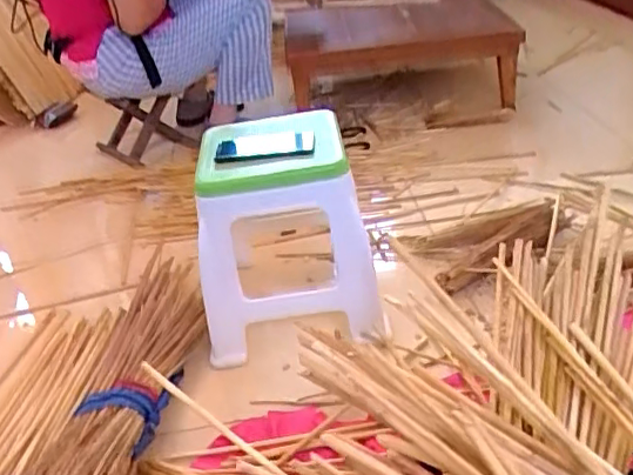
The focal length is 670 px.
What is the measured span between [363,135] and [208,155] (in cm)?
92.3

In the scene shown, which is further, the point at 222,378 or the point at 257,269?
the point at 257,269

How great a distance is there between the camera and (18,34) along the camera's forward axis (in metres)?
2.08

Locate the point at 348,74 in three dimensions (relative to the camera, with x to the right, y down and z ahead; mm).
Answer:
(100, -515, 2112)

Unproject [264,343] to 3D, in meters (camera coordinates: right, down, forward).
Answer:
(-0.090, 0.186, 1.164)

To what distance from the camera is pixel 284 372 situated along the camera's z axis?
45.49 inches

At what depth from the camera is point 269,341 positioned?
1.16 metres

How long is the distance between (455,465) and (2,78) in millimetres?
2184

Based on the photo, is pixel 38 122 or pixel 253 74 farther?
pixel 38 122

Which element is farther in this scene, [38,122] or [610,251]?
[38,122]

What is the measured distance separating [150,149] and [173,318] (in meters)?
1.22

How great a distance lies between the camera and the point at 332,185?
1038mm

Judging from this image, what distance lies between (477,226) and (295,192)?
1.758 ft

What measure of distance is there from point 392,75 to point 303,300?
106.2cm

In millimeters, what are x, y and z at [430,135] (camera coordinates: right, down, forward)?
(336, -300, 1965)

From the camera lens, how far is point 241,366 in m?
1.17

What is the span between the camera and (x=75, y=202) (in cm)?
188.8

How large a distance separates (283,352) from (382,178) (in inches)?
26.70

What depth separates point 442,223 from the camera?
1.51 metres

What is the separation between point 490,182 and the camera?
158.3 cm

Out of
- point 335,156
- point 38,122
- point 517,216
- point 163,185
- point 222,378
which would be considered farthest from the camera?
point 38,122

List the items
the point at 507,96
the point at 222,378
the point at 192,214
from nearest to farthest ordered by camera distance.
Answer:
the point at 222,378, the point at 192,214, the point at 507,96

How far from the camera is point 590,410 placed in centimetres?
68.2
